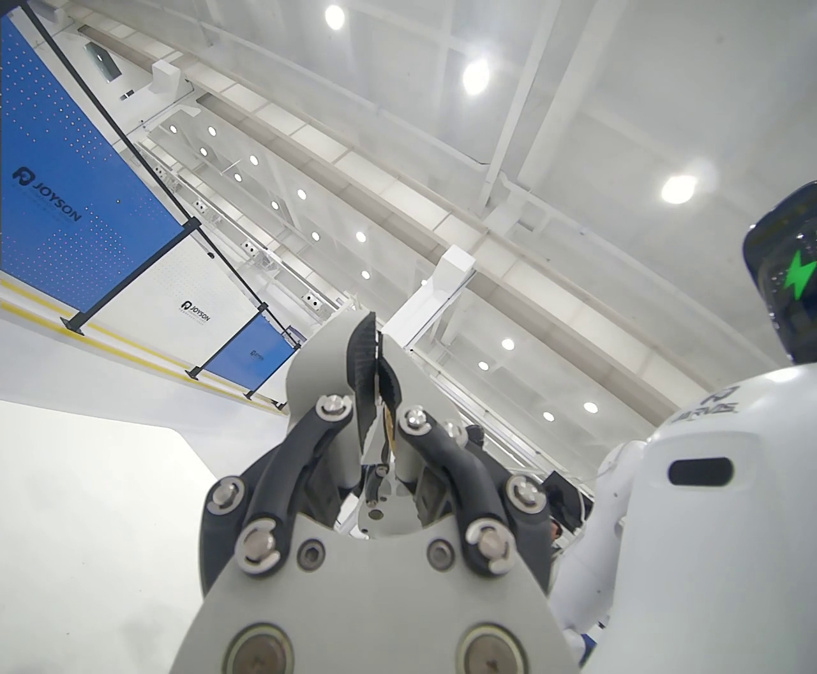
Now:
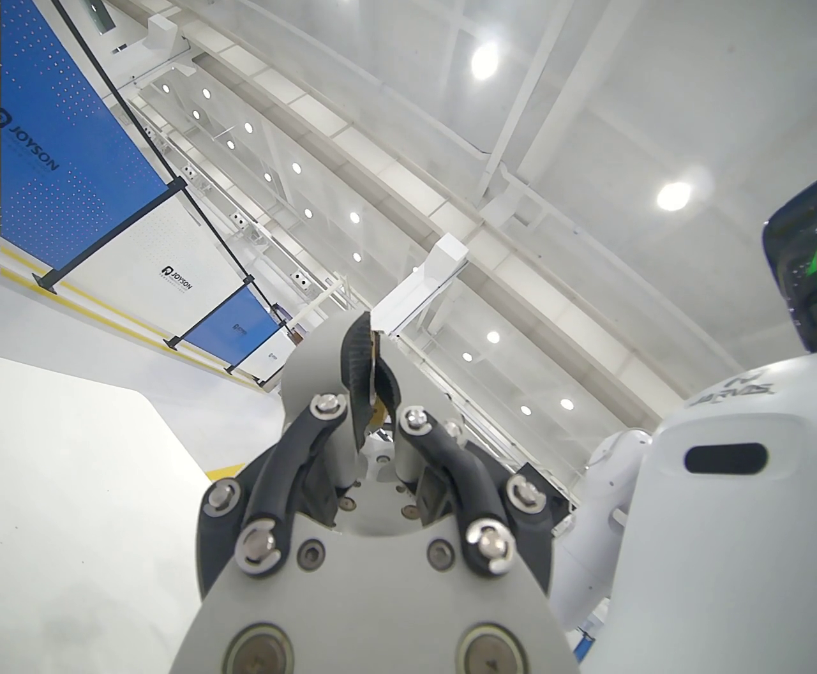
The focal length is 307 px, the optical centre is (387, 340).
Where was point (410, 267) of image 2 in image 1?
[419, 280]
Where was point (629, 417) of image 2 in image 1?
[657, 417]
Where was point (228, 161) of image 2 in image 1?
[236, 193]
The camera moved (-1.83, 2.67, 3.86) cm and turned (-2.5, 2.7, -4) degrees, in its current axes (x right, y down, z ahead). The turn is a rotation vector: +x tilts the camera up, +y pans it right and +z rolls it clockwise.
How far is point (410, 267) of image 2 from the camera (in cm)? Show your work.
Match in image 1: (419, 280)
Lens distortion: small
Corrected for the turn = (419, 280) rotated by (2.5, -2.7, 4) degrees = (409, 268)
Shift in x = 409 - 410 = -1 px, too small to triangulate
Estimated depth: about 632.0 cm
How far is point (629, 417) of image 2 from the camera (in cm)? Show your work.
Match in image 1: (657, 417)
Lens distortion: too large to triangulate
Estimated depth: about 500.1 cm
